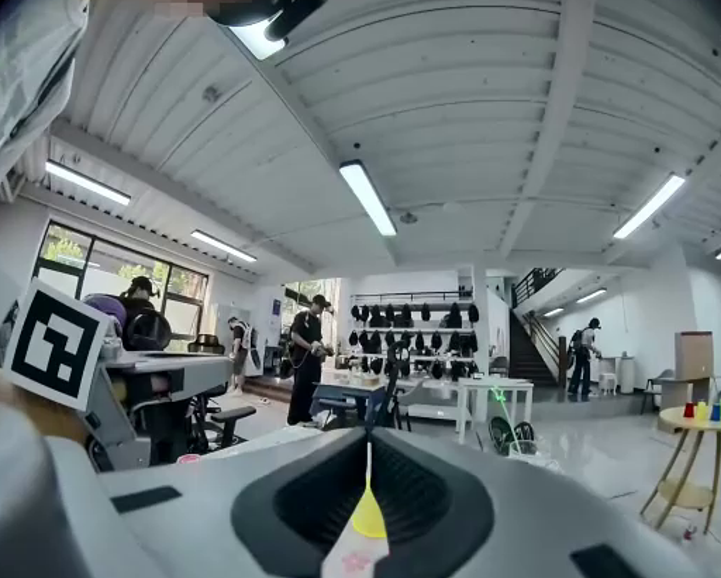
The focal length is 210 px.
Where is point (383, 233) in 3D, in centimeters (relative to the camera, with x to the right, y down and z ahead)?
(29.0, -70.8, 269.0)

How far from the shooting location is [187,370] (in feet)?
0.477

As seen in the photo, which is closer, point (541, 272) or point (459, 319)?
point (459, 319)

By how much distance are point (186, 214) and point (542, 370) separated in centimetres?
738.8

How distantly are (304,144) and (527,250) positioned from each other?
3675 mm

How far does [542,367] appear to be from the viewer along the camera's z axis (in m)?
3.594

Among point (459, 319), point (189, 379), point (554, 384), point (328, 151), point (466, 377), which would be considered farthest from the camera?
point (554, 384)

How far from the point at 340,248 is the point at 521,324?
171.07 inches

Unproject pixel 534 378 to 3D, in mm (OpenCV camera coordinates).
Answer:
(3858, 1846, 3595)

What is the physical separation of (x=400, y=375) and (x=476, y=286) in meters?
1.937

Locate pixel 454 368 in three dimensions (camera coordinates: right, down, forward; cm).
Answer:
(131.5, 108.7, 267.3)

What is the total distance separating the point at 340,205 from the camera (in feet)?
9.011

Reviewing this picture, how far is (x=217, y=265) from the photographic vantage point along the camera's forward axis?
14.371ft

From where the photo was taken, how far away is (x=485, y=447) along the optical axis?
177.3cm

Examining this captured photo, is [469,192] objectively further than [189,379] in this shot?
Yes

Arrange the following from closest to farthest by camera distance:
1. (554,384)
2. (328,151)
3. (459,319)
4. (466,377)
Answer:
(328,151) < (466,377) < (459,319) < (554,384)

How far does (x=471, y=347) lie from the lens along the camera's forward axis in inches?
105.26

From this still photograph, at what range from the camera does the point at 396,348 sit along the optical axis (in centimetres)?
148.4

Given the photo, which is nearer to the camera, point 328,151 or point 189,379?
point 189,379

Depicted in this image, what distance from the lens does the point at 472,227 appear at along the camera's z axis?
2.902 m

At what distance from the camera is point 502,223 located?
8.721 feet

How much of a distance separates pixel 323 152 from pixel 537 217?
2739 mm

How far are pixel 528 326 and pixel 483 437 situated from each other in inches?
127.74
